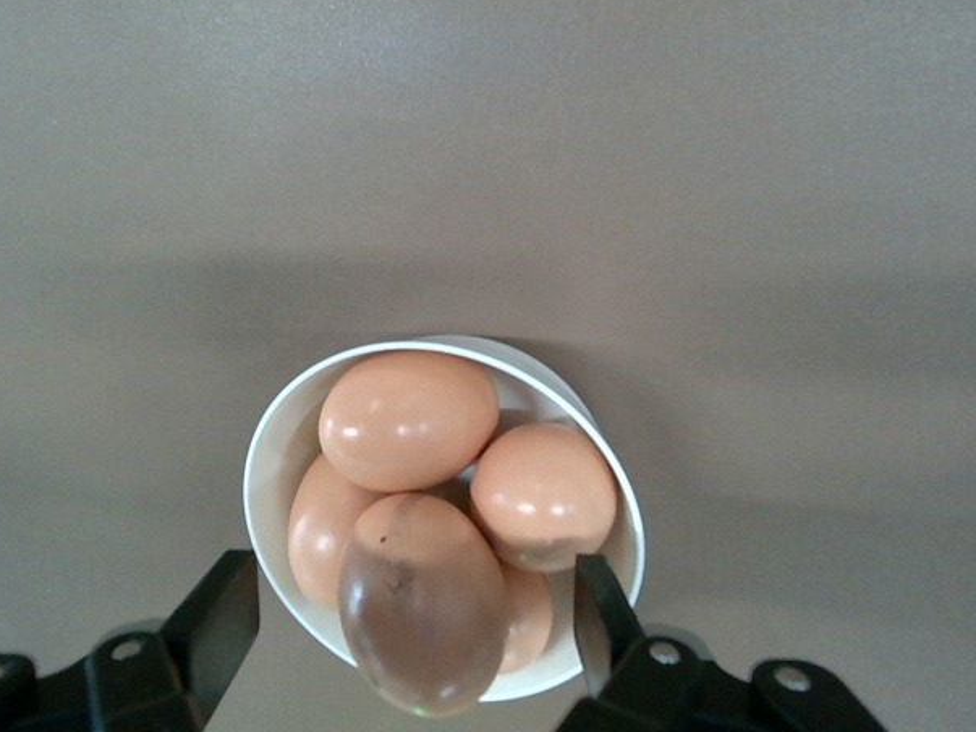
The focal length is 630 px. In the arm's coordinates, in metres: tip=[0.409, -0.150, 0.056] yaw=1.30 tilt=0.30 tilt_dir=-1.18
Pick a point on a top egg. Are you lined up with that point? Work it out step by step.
Top egg: pixel (423, 604)
Where the gripper would land: (420, 573)
Offset right in the image ≈ 0.005 m
Offset up in the image ≈ 0.004 m
Image right, in the arm's axes = (cos(yaw), sin(yaw)) = (cos(1.30), sin(1.30)) = (0.267, 0.964)
Image up, in the arm's axes = (-sin(yaw), cos(yaw)) = (-0.964, 0.267)
Move = offset right × image right + offset up × image up = 0.005 × (0.267, 0.964) + 0.004 × (-0.964, 0.267) = (-0.003, 0.006) m
New position = tip + move = (0.409, -0.150) + (-0.003, 0.006) = (0.406, -0.144) m
Length of the move = √((-0.003)² + 0.006²) = 0.007 m
Lined up (within 0.02 m)? 0.007 < 0.02, so yes
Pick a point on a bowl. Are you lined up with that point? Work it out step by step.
Bowl: pixel (272, 442)
Where the gripper would land: (420, 573)
Offset right in the image ≈ -0.055 m
Offset up in the image ≈ 0.020 m
Image right, in the arm's axes = (cos(yaw), sin(yaw)) = (cos(1.30), sin(1.30)) = (0.267, 0.964)
Image up, in the arm's axes = (-sin(yaw), cos(yaw)) = (-0.964, 0.267)
Move = offset right × image right + offset up × image up = -0.055 × (0.267, 0.964) + 0.020 × (-0.964, 0.267) = (-0.034, -0.048) m
New position = tip + move = (0.409, -0.150) + (-0.034, -0.048) = (0.375, -0.198) m
Length of the move = √((-0.034)² + (-0.048)²) = 0.059 m
Lined up (within 0.02 m)? 0.059 ≥ 0.02, so no
